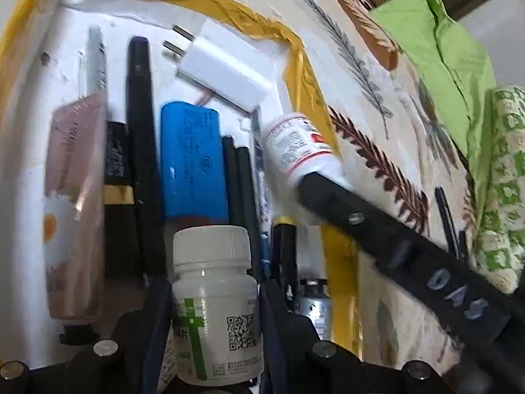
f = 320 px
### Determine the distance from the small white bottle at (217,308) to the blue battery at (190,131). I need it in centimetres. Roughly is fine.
10 centimetres.

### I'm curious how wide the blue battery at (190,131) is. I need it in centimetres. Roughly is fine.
3 centimetres.

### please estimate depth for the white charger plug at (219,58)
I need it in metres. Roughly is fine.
0.18 metres.

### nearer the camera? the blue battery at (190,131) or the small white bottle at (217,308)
The small white bottle.

